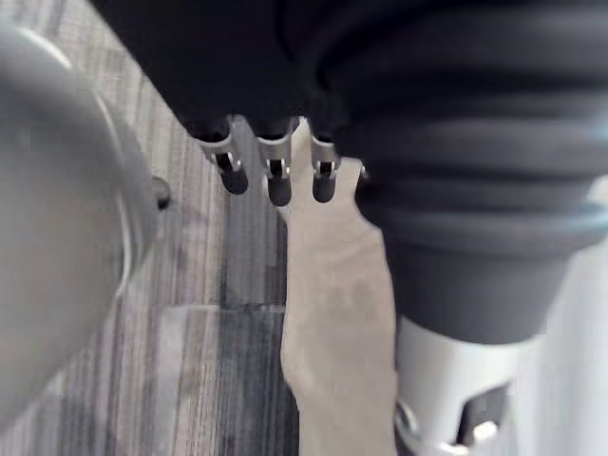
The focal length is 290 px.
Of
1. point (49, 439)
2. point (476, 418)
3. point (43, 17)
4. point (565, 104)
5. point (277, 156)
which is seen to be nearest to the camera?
point (565, 104)

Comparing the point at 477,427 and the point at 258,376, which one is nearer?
the point at 477,427

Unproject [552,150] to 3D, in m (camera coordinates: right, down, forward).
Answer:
(0.039, -0.014, 0.046)

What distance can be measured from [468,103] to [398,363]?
0.204ft

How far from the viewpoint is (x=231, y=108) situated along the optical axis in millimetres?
84

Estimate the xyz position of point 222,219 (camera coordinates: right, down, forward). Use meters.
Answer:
(-0.168, -0.033, 0.542)

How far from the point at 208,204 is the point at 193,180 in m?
0.05

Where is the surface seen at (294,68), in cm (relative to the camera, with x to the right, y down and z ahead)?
(-0.4, -3.7, 6.3)

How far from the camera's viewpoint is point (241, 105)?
8.2 cm

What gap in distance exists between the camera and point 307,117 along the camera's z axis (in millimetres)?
77

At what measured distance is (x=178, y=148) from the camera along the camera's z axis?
537 millimetres

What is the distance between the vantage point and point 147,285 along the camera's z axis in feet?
1.57

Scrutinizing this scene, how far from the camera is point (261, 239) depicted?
1.844ft

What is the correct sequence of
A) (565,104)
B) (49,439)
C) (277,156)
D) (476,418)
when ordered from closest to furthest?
1. (565,104)
2. (476,418)
3. (277,156)
4. (49,439)

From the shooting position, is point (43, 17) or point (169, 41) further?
point (43, 17)

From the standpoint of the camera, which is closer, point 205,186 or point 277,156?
point 277,156

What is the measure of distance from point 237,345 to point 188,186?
0.991ft

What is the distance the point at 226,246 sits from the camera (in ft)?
1.76

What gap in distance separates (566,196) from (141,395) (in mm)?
568

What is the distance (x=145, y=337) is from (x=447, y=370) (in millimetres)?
517

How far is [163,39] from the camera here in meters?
0.06

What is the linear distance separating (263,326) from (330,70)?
0.53 metres

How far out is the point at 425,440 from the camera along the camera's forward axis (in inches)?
2.86
